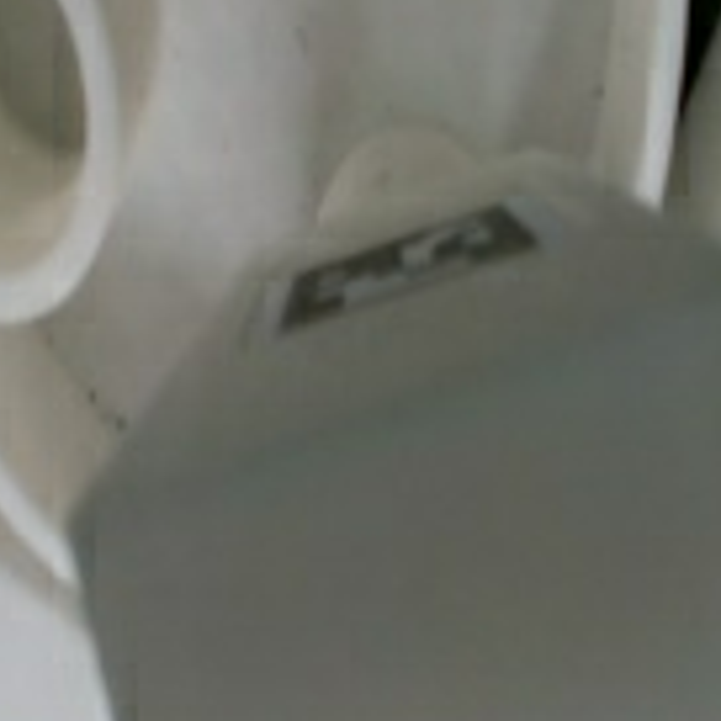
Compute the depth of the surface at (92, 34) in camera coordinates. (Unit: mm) approx. 102 mm
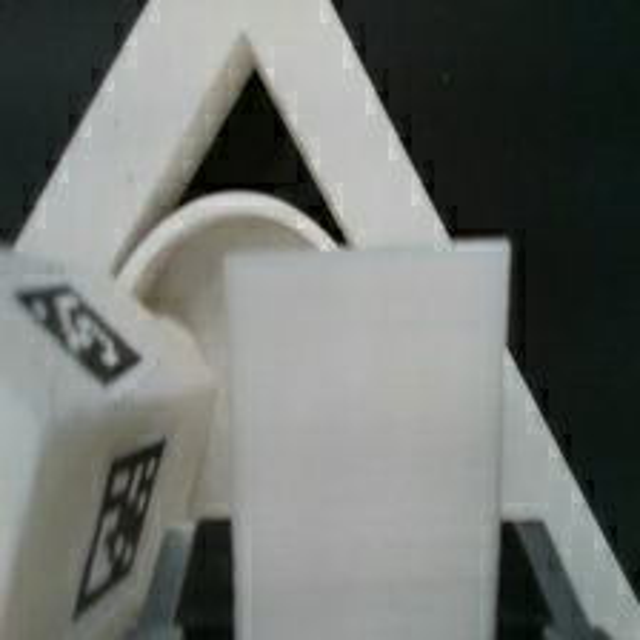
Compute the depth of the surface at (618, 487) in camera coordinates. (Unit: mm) approx. 167 mm
